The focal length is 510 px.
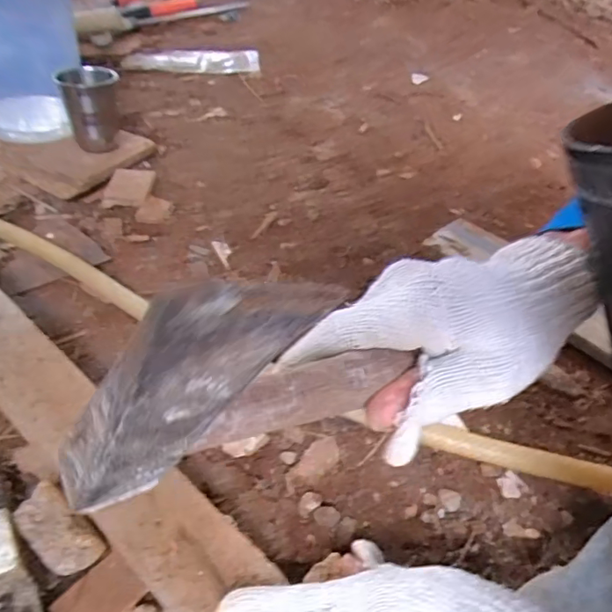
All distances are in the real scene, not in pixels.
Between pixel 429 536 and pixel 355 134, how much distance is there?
23.33 inches

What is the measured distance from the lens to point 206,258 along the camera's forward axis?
1.868 ft

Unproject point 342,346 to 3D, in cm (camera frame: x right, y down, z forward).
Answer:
(1.7, 1.9, 23.7)

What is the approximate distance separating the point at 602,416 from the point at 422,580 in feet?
0.914

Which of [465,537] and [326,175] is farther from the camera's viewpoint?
[326,175]

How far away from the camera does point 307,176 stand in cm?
69.2

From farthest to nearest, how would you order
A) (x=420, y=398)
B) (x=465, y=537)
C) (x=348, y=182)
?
(x=348, y=182)
(x=465, y=537)
(x=420, y=398)

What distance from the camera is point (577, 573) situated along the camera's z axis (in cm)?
32.1

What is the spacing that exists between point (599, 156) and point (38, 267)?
53.0 centimetres

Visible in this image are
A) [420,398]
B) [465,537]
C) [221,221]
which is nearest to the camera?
[420,398]

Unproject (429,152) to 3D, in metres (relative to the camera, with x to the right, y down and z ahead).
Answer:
(0.184, -0.229, 0.756)

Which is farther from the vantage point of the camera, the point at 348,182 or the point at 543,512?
the point at 348,182

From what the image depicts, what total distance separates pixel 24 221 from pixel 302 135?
39.8 centimetres

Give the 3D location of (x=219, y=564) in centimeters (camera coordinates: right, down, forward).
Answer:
(-5.3, 15.9, 31.3)

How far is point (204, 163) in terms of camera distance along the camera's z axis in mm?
701

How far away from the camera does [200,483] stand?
0.376m

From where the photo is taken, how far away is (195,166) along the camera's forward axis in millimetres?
693

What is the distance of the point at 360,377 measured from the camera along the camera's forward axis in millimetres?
224

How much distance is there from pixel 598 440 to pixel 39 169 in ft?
2.272

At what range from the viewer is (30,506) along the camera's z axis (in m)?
0.327

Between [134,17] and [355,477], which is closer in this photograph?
[355,477]

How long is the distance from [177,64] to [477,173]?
1.910 ft

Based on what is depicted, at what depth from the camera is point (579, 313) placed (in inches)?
10.54
